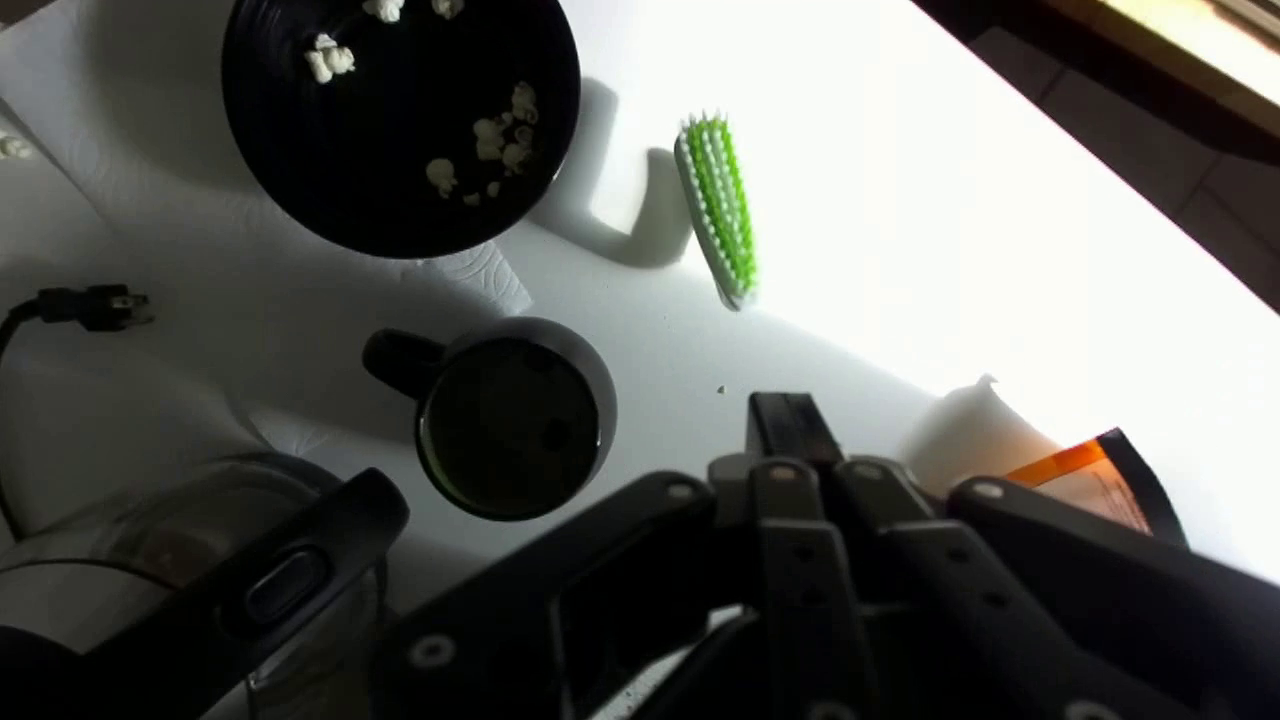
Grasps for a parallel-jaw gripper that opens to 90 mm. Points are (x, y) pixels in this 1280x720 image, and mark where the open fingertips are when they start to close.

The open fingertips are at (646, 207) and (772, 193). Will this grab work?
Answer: Yes

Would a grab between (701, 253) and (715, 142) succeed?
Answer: No

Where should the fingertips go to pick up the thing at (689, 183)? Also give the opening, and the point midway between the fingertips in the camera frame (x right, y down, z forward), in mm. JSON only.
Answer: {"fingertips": [[671, 231], [757, 208]], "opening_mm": 54, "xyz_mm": [41, -86, 438]}

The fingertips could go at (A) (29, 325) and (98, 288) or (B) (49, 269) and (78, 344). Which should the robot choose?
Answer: B

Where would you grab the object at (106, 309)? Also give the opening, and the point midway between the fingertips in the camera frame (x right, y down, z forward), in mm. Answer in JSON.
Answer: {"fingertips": [[95, 267], [110, 351]], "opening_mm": 49, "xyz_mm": [-314, -31, 425]}

